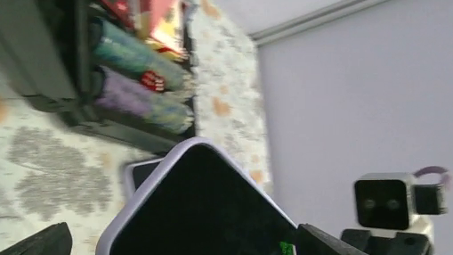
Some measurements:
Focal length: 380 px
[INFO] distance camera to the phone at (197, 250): 6.2 inches
